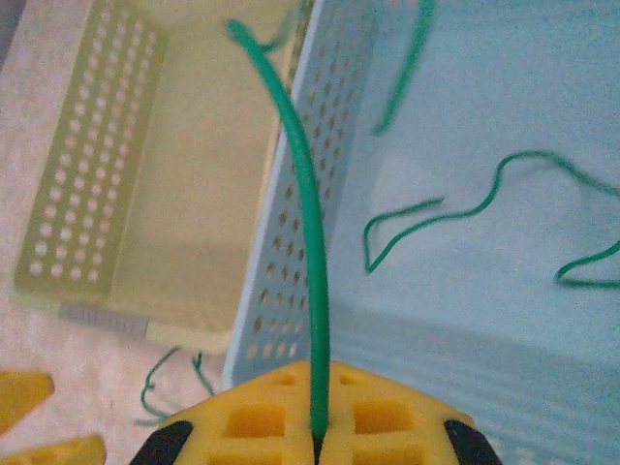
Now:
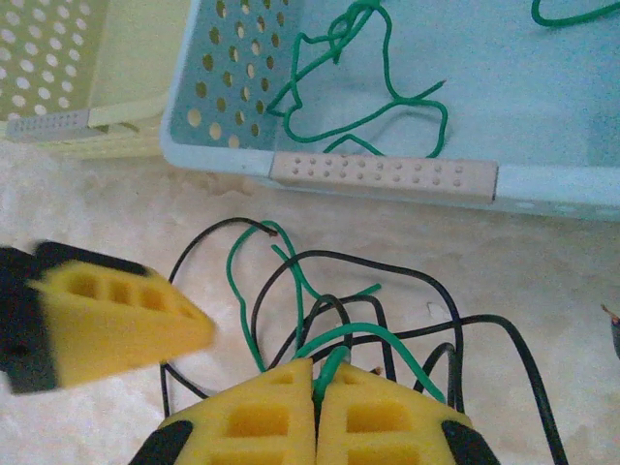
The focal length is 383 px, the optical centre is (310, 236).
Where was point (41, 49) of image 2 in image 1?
[83, 198]
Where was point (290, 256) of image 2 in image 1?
hidden
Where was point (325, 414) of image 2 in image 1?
on the gripper
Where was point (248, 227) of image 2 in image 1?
hidden
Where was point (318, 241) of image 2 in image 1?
hidden
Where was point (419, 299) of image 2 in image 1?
out of view
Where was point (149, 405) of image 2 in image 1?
out of view
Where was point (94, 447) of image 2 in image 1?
out of view
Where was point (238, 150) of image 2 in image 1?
hidden
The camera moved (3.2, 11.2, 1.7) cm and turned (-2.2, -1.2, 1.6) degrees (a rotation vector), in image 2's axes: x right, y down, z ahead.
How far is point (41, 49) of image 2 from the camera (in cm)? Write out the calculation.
Match in image 1: (83, 198)
Lens distortion: small
With the camera's turn undone = (83, 198) rotated by (2.2, 1.2, -1.6) degrees = (92, 190)
Disparity in y = 190 - 49 = 141 px
Pixels from centre = 190 - 236 = -46 px
Depth = (focal length × move down - pixels from centre × move ahead) / disparity = (383 × 11.2 - (-46) × 1.7) / 141 = (4289.6 - (-78.2)) / 141 = 4367.8 / 141 = 31.0 cm
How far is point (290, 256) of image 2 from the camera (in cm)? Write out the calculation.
Match in image 1: hidden, so can't triangulate
Depth by eye ≈ 23.1 cm
